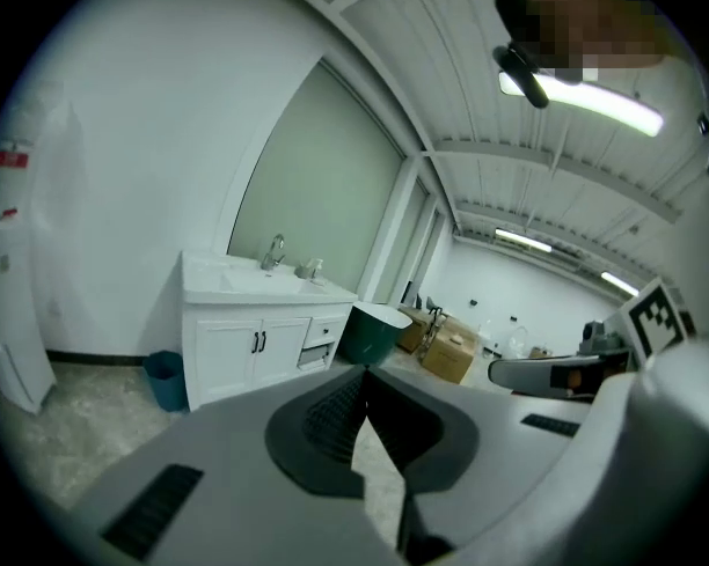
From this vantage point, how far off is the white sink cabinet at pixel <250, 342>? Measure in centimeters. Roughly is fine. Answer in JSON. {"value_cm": 75}
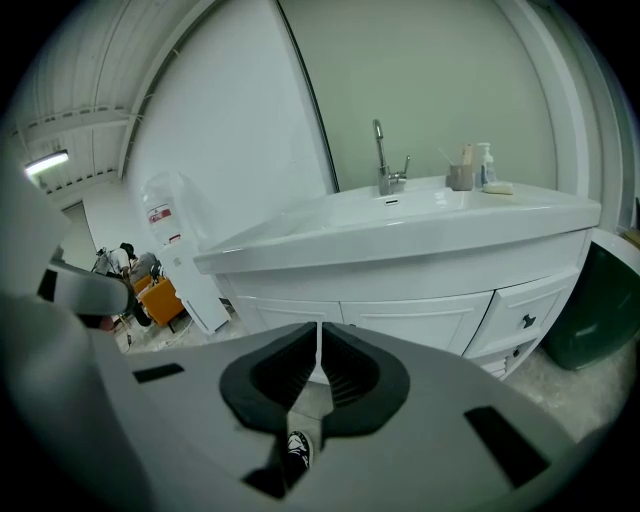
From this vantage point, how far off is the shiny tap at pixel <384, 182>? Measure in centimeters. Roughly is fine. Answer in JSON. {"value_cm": 52}
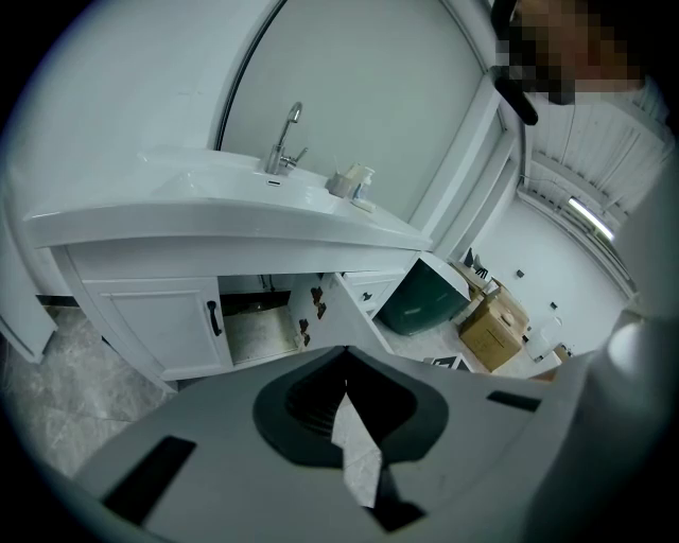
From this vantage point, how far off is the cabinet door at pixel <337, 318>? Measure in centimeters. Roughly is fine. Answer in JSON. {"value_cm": 42}
